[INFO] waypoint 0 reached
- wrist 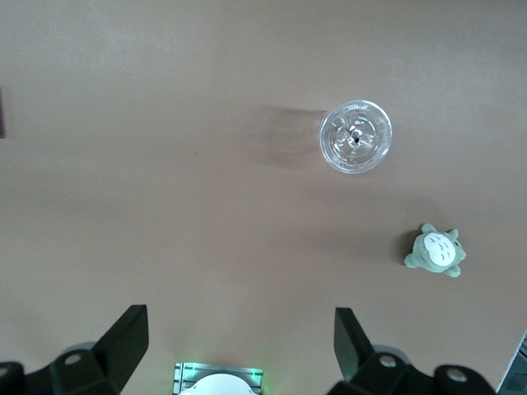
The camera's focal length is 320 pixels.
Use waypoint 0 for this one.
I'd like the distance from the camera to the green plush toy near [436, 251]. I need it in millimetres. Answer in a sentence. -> Relative to the camera, the green plush toy near [436, 251] sits at a depth of 577 millimetres.
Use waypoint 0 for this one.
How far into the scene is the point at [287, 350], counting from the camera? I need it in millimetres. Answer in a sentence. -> The camera is separated from the point at [287, 350] by 706 millimetres.
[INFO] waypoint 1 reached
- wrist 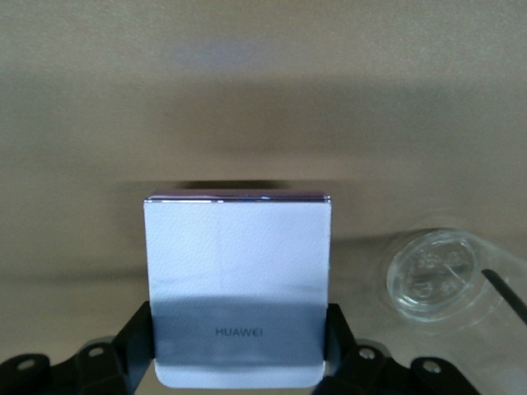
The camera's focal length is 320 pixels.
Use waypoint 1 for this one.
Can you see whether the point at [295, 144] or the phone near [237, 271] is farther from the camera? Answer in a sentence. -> Between the phone near [237, 271] and the point at [295, 144], the one that lies farther from the camera is the point at [295, 144].
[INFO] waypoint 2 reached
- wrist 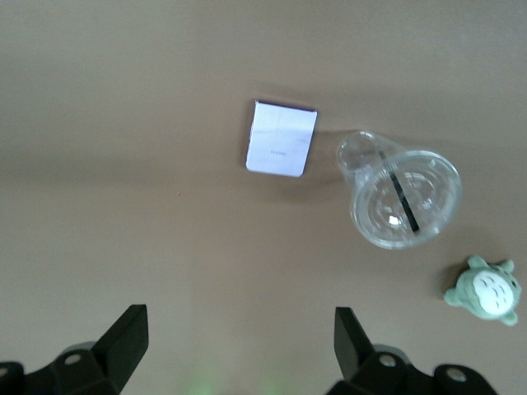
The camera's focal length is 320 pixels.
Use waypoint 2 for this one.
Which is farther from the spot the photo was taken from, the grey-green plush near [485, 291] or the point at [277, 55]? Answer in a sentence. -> Seen from the camera, of the grey-green plush near [485, 291] and the point at [277, 55] the further one is the grey-green plush near [485, 291].
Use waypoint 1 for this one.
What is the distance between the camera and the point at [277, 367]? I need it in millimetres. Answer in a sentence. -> The point at [277, 367] has a depth from the camera of 137 millimetres.
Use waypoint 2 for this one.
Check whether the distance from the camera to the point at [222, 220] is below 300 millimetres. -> No.
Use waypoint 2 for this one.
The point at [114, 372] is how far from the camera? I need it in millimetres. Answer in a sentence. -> Judging by eye, the point at [114, 372] is 117 millimetres from the camera.
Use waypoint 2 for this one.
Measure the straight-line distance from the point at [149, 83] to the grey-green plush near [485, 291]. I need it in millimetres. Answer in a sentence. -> A string stretched from the point at [149, 83] to the grey-green plush near [485, 291] would measure 541 millimetres.
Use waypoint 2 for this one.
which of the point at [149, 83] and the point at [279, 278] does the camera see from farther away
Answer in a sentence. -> Checking the point at [149, 83] against the point at [279, 278], the farther from the camera turns out to be the point at [279, 278].
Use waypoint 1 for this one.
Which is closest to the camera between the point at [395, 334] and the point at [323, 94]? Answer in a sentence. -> Between the point at [395, 334] and the point at [323, 94], the one that comes first in depth is the point at [323, 94].
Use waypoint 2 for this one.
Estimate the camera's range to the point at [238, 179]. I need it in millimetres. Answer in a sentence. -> The camera is separated from the point at [238, 179] by 425 millimetres.
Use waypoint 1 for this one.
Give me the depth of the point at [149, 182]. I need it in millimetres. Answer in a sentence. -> Relative to the camera, the point at [149, 182] sits at a depth of 154 millimetres.
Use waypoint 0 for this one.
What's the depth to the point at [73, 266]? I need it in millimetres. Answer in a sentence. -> The point at [73, 266] is at a depth of 620 millimetres.
